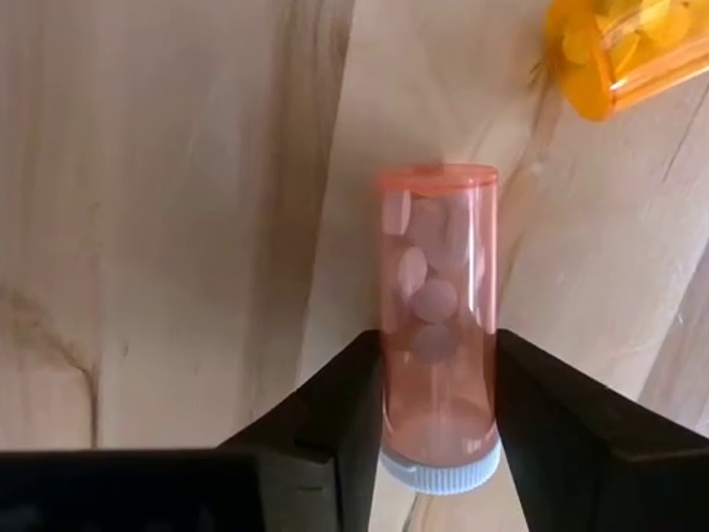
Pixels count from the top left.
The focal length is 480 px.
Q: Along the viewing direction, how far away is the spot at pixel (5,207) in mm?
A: ~100 mm
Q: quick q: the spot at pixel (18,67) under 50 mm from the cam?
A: no
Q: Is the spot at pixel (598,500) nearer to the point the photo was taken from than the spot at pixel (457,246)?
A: yes
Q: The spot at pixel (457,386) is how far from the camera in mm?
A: ~94 mm
